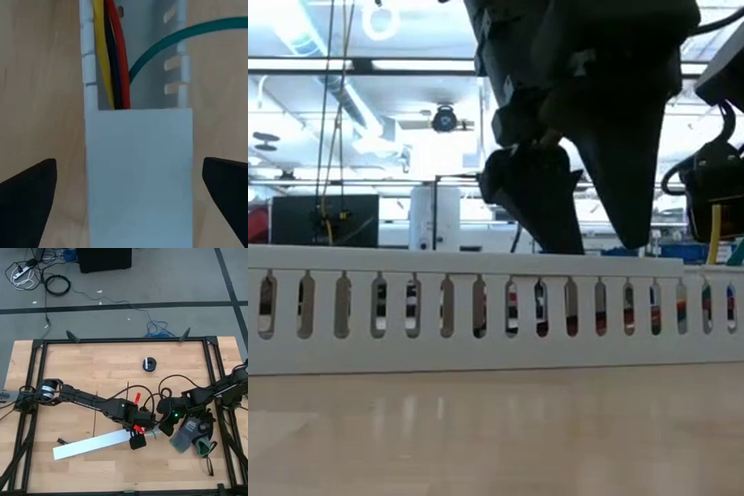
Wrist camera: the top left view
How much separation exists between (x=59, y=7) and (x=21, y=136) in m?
0.079

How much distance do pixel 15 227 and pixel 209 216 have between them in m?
0.136

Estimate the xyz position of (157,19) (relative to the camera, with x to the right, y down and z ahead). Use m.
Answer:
(0.020, -0.062, 0.141)

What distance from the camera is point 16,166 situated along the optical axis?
138 millimetres

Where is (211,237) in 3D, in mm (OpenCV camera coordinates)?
(60, 78, 163)

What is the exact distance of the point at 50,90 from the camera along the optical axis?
0.457ft

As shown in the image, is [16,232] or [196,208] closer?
[16,232]

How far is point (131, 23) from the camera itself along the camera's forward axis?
14.5 cm

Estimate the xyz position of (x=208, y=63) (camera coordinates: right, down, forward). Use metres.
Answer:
(0.054, -0.039, 0.156)

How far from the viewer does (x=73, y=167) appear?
14.4cm

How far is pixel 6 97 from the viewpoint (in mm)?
135

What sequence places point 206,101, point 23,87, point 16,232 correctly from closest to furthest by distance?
point 16,232 → point 23,87 → point 206,101

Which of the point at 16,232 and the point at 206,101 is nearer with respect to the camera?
the point at 16,232

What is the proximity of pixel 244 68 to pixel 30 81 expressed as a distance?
13.8cm

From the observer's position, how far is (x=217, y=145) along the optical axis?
6.33 inches

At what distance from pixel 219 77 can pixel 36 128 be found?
121mm

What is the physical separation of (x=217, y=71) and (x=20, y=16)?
0.126 metres

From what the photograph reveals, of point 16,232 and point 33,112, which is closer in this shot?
point 16,232

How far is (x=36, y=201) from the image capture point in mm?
79

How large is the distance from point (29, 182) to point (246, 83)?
149mm

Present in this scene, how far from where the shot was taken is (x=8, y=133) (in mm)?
136

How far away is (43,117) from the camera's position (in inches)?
5.49

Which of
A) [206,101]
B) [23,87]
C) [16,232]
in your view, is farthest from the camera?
[206,101]
